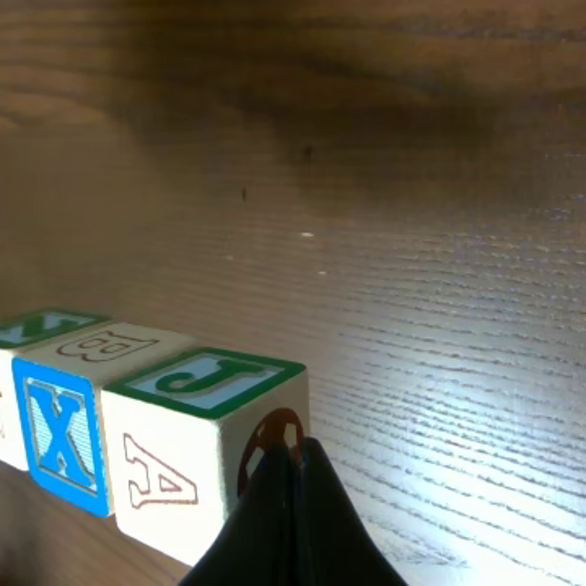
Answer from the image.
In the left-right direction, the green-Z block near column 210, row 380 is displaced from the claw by 14 millimeters left.
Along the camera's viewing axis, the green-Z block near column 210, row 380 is 104 millimeters out.
